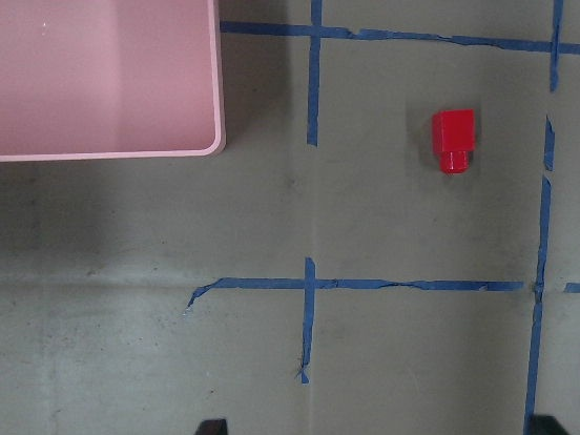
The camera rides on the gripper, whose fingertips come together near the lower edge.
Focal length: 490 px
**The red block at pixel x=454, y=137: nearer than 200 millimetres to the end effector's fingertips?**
no

